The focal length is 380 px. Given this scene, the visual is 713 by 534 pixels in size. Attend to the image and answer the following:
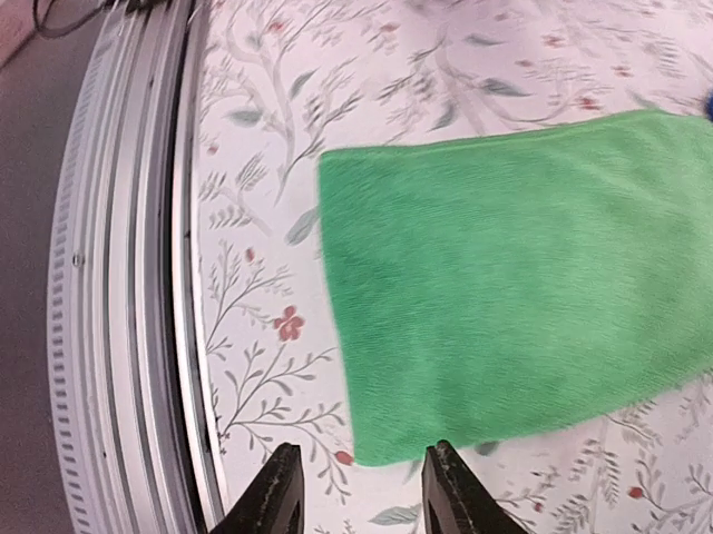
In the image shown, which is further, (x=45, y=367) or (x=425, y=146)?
(x=45, y=367)

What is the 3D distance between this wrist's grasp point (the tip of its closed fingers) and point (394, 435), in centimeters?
7.9

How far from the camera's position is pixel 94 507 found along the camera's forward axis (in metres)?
0.203

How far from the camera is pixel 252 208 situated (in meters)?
0.228

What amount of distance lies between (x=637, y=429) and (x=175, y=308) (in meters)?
0.299

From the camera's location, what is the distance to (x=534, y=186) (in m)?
0.181

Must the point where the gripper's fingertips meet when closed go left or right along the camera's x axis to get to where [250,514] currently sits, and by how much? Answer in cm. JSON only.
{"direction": "left", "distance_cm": 2.2}

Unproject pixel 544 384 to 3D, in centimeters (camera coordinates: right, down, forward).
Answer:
(8.7, 5.6, 15.8)

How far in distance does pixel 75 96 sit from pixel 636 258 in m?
0.520

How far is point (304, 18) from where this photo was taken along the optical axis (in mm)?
261

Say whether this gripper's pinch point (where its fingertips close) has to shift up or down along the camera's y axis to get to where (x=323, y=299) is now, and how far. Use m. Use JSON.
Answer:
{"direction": "up", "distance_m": 0.033}

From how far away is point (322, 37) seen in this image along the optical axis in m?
0.251

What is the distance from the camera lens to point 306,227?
21.7 centimetres

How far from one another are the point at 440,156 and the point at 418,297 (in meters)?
0.077

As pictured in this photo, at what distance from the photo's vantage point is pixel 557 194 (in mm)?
177

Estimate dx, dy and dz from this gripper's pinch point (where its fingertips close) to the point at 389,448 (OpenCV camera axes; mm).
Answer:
(13, 35, 71)

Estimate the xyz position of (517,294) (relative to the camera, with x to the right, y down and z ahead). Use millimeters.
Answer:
(76, 14, 171)

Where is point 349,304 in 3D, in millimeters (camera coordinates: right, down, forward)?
(-5, 20, 187)

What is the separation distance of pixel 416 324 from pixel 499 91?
0.508 feet

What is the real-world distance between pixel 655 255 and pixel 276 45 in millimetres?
294

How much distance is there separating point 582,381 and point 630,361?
0.029 m

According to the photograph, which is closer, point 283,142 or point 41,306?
point 283,142

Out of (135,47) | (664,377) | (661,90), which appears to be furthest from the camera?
(135,47)

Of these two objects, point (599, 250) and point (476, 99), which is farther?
point (476, 99)

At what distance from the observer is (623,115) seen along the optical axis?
0.176 m

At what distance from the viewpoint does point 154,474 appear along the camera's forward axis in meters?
0.202

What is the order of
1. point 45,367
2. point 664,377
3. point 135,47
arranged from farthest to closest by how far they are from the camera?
point 135,47 → point 45,367 → point 664,377
